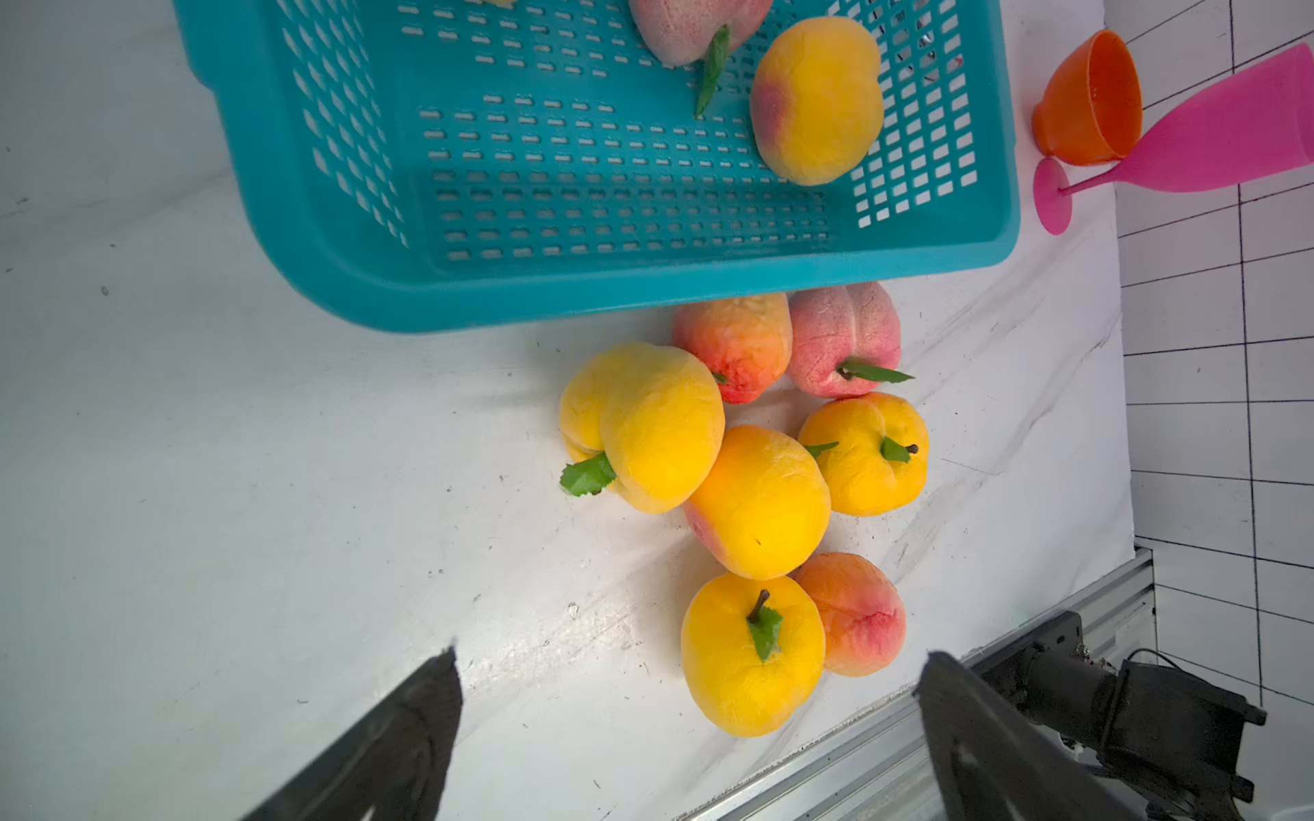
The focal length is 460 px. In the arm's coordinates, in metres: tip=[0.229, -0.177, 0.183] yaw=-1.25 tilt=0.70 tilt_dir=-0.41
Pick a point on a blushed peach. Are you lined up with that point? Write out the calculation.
Blushed peach: at (846, 320)
Going straight down, the gripper lands at: (520, 524)
Gap right in the image ≈ 0.161 m
Gap up in the image ≈ 0.102 m
Image right, in the arm's axes = (cos(yaw), sin(yaw)) = (cos(-1.25), sin(-1.25)) = (0.315, -0.949)
Image up, in the arm's axes = (-sin(yaw), cos(yaw)) = (0.949, 0.315)
Move = gap right · image right + gap up · image up = 0.161 · (0.315, -0.949) + 0.102 · (0.949, 0.315) = (0.148, -0.121) m
New position = tip + move = (0.229, -0.177) + (0.148, -0.121) = (0.377, -0.298) m
Distance to move = √(0.148² + (-0.121)²) = 0.191 m
Lined up (within 0.02 m)? 0.191 ≥ 0.02, so no
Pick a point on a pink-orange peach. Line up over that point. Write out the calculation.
Pink-orange peach: at (855, 596)
Going straight down, the gripper lands at: (520, 524)
Gap right in the image ≈ 0.176 m
Gap up in the image ≈ -0.046 m
Image right, in the arm's axes = (cos(yaw), sin(yaw)) = (cos(-1.25), sin(-1.25)) = (0.315, -0.949)
Image up, in the arm's axes = (-sin(yaw), cos(yaw)) = (0.949, 0.315)
Move = gap right · image right + gap up · image up = 0.176 · (0.315, -0.949) + (-0.046) · (0.949, 0.315) = (0.012, -0.182) m
New position = tip + move = (0.229, -0.177) + (0.012, -0.182) = (0.241, -0.359) m
Distance to move = √(0.012² + (-0.182)²) = 0.182 m
Lined up already (within 0.02 m)? 0.182 ≥ 0.02, so no
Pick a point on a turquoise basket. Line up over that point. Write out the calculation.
Turquoise basket: at (481, 169)
Going straight down, the gripper lands at: (520, 524)
Gap right in the image ≈ -0.021 m
Gap up in the image ≈ 0.168 m
Image right, in the arm's axes = (cos(yaw), sin(yaw)) = (cos(-1.25), sin(-1.25)) = (0.315, -0.949)
Image up, in the arm's axes = (-sin(yaw), cos(yaw)) = (0.949, 0.315)
Move = gap right · image right + gap up · image up = -0.021 · (0.315, -0.949) + 0.168 · (0.949, 0.315) = (0.153, 0.073) m
New position = tip + move = (0.229, -0.177) + (0.153, 0.073) = (0.382, -0.104) m
Distance to move = √(0.153² + 0.073²) = 0.170 m
Lined up already (within 0.02 m)? 0.170 ≥ 0.02, so no
